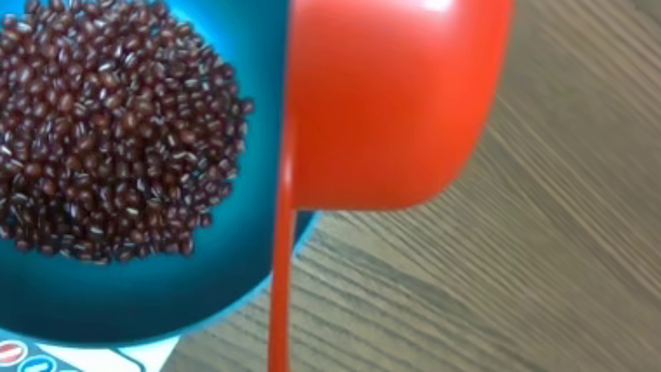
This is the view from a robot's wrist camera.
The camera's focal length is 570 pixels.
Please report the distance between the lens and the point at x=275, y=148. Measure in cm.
Roughly 25.1 centimeters from the viewpoint.
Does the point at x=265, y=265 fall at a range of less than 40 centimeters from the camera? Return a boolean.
true
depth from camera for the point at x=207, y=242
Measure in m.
Its depth is about 0.243 meters.
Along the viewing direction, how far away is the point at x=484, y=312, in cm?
It's roughly 35.1 centimeters from the lens.
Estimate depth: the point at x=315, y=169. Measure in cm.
Close to 9.5 centimeters.
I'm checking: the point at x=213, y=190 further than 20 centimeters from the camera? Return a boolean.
true
